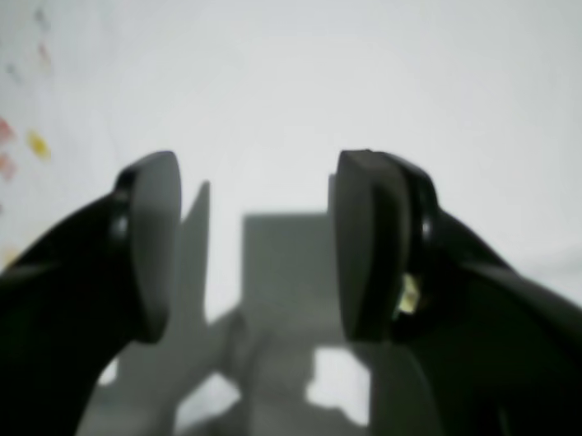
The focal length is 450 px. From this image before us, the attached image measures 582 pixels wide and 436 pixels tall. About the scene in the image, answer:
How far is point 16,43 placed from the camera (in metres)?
0.210

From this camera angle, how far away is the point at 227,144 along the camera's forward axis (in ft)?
0.538

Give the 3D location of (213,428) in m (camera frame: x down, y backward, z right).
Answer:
(0.070, -0.148, -0.026)

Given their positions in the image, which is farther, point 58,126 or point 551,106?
point 58,126

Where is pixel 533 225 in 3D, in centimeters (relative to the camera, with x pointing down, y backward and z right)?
(0.2, -12.8, 6.7)

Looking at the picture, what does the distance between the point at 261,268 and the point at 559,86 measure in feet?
0.343

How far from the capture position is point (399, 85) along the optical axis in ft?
0.481

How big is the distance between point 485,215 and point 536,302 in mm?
73

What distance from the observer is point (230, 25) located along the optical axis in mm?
173

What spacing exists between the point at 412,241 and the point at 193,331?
10.2cm

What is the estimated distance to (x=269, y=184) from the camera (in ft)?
0.511

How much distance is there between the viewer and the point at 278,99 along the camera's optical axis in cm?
16.0

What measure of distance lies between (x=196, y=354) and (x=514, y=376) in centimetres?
11.3

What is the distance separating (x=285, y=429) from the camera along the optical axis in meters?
0.141

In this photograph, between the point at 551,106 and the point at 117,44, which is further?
the point at 117,44

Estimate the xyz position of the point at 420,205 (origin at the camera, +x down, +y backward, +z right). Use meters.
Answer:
(-0.002, -0.078, 0.022)

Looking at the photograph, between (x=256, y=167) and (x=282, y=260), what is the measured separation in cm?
3.5

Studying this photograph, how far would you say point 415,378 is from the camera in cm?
13.3

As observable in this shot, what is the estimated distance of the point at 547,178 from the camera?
0.420ft

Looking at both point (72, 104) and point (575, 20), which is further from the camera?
point (72, 104)

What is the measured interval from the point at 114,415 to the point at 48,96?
0.140 metres
